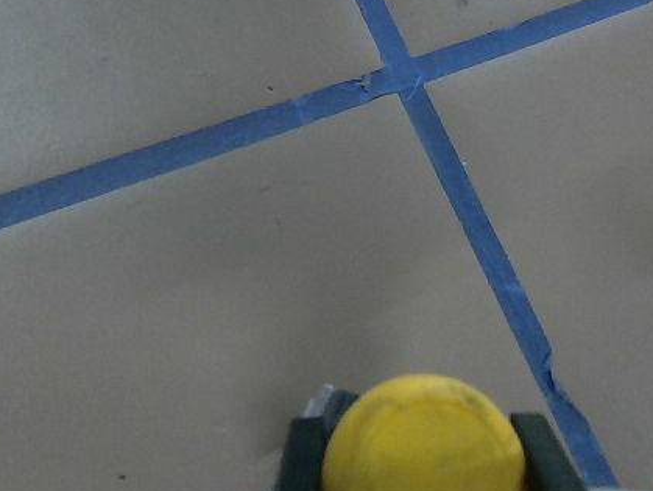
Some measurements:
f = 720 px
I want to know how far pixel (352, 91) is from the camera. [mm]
242 mm
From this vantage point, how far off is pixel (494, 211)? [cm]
24.0 cm
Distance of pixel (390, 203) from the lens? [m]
0.235 m
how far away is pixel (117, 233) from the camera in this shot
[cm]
22.0 cm
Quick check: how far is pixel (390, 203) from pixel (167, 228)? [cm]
7.0 cm
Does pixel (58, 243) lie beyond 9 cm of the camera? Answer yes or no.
yes
